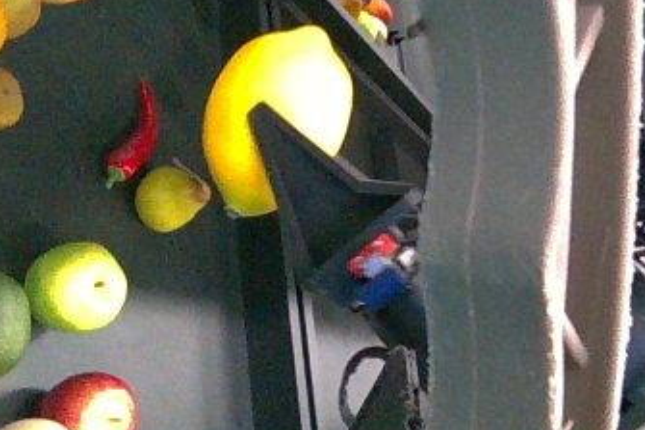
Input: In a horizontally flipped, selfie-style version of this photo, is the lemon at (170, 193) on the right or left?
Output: Right.
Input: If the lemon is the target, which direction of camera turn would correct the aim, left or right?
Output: Left.
